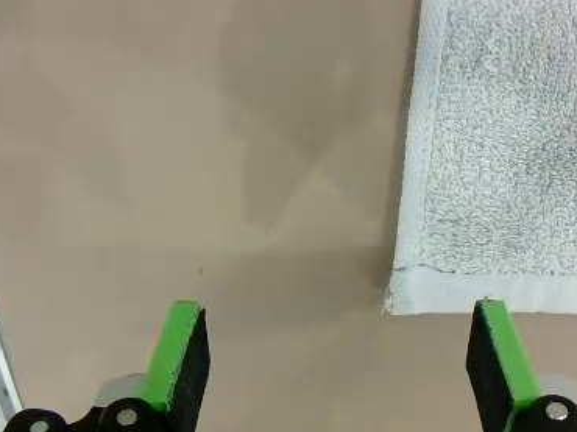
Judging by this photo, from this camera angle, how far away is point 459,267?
176 mm

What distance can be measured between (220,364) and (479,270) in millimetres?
98

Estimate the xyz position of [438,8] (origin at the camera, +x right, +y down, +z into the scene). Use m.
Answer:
(0.040, -0.055, 0.139)

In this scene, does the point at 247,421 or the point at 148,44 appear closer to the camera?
the point at 148,44

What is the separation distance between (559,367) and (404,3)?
146 millimetres

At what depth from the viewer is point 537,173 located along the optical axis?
0.159 metres

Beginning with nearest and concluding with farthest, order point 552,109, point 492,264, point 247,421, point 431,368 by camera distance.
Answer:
point 552,109, point 492,264, point 431,368, point 247,421

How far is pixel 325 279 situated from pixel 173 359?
0.253ft

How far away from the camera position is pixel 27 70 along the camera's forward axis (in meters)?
0.157

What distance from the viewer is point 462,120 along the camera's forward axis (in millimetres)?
153

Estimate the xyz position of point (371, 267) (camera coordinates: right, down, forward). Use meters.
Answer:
(0.026, 0.017, 0.178)

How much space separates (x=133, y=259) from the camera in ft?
0.605

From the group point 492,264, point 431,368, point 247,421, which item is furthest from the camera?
point 247,421

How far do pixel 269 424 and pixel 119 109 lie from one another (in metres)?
0.134

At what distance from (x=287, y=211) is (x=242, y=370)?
0.069m

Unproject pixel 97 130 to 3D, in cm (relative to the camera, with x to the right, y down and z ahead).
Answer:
(-5.8, -2.5, 16.4)

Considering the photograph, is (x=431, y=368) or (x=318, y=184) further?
(x=431, y=368)

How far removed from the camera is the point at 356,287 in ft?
0.598

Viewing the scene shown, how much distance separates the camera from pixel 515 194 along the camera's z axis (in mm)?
162

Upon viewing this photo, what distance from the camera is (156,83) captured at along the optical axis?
15.5 cm

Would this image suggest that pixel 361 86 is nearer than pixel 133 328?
Yes

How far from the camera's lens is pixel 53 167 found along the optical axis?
171 millimetres

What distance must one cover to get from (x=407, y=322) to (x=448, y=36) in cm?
9.6
